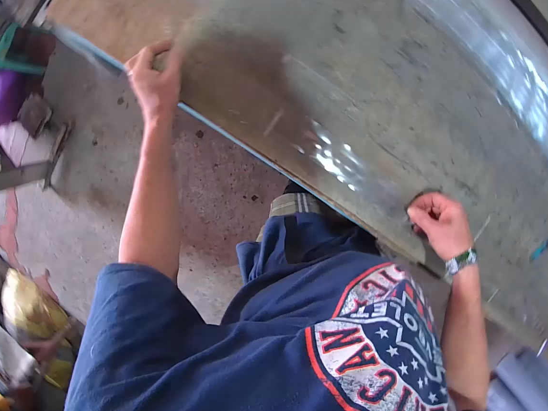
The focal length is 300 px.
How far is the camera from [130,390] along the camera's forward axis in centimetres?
15.5

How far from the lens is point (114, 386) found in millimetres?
153

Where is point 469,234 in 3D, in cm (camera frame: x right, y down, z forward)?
(29.1, 4.9, 36.9)

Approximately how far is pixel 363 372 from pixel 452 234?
27.1cm

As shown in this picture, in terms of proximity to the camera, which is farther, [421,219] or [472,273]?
[421,219]

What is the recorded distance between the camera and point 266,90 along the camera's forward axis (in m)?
0.415

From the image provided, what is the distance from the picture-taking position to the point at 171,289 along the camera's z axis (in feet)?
1.074

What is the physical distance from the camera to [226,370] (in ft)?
0.650

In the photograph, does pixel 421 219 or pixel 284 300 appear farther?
pixel 421 219

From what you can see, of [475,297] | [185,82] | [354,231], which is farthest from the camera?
[354,231]

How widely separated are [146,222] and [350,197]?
0.306 m

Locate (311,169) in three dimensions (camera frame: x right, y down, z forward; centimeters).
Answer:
(5.7, -5.4, 44.7)

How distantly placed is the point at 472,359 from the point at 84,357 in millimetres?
459

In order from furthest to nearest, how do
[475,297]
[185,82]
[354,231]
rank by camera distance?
1. [354,231]
2. [185,82]
3. [475,297]

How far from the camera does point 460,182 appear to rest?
0.445 m

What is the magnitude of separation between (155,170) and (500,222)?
0.627 metres

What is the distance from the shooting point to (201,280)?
56.43 inches

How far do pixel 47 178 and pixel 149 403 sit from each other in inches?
66.97

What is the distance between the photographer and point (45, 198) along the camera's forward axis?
138.3 centimetres

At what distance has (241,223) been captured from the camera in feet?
4.388

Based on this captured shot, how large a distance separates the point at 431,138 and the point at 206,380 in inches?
17.97

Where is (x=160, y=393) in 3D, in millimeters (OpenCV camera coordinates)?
(-77, 131, 162)

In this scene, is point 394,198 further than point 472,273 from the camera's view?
Yes
